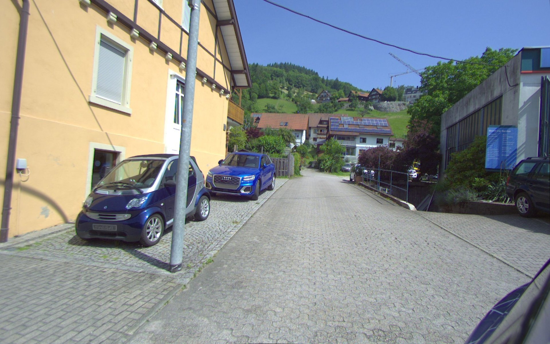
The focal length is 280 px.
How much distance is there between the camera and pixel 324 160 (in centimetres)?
4129

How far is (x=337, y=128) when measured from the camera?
6963cm

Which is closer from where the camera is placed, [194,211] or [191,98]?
[191,98]

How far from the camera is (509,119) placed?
35.2 ft

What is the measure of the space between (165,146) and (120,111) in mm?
2024

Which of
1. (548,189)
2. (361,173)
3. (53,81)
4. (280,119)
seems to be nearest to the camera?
(53,81)

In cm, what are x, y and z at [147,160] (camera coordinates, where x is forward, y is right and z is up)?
(564, -245, 16)

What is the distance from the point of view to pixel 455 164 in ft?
38.4

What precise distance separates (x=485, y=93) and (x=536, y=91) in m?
3.19

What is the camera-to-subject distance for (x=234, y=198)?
9.51 metres

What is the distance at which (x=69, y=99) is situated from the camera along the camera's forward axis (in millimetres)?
6284

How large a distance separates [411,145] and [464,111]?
4.12m

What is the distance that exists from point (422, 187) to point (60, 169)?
20109mm

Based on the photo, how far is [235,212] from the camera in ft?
24.7

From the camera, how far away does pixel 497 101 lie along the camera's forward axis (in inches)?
468

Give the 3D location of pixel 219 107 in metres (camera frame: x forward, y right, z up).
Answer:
(13.01, -2.38, 2.67)

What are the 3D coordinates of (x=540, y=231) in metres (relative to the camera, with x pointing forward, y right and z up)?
(5.93, 5.60, -1.25)

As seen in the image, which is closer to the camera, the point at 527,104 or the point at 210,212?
the point at 210,212

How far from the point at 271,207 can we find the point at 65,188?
5.03 m

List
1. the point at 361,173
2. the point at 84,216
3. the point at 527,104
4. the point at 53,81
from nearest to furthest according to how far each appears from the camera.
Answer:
the point at 84,216, the point at 53,81, the point at 527,104, the point at 361,173

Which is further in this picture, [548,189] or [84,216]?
[548,189]

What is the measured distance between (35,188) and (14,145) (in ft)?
3.11

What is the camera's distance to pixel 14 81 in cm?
526
